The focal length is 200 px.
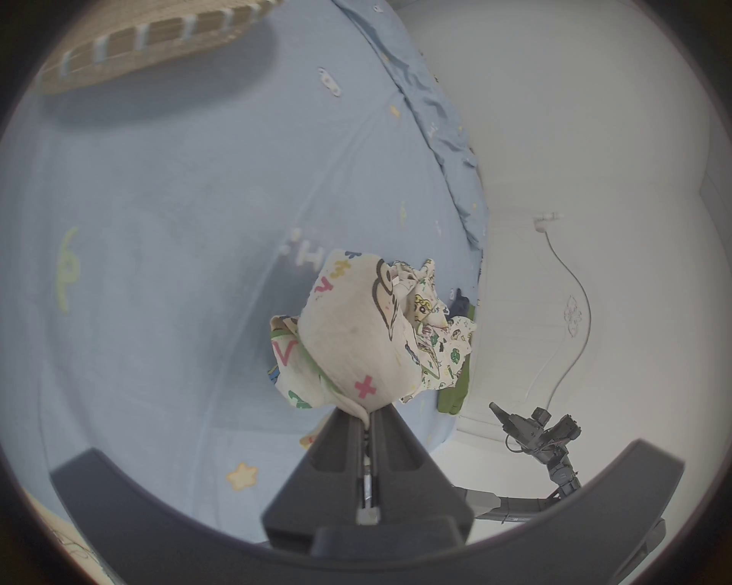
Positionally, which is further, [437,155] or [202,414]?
[437,155]

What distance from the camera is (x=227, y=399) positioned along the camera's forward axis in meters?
0.132

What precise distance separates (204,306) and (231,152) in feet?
0.419

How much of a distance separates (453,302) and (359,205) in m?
0.509

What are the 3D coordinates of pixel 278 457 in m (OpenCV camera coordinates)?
(-0.094, 0.177, 0.162)

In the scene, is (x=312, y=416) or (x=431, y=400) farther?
(x=431, y=400)

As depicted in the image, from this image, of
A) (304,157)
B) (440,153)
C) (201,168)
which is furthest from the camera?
(440,153)

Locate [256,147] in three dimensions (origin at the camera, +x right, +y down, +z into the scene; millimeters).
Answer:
(-99, -132, 139)

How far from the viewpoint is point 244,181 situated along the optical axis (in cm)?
13.7

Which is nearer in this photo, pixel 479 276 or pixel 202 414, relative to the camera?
pixel 202 414

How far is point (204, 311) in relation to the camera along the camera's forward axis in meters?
0.122

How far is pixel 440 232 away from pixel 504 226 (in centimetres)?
103.3

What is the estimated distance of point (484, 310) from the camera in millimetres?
1035

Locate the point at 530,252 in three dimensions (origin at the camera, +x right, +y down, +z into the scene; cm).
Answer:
(101.1, -24.9, 98.8)

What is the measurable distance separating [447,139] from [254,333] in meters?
0.697

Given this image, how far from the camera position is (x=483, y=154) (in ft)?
4.084

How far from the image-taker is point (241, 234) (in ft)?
0.465

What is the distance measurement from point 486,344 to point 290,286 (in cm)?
109.9

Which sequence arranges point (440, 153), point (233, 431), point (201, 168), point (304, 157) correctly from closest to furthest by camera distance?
point (201, 168) → point (233, 431) → point (304, 157) → point (440, 153)

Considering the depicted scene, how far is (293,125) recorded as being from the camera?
16.4cm

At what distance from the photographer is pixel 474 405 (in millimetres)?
853

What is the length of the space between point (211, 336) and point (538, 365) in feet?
3.926

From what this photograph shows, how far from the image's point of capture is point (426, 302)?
1.143ft
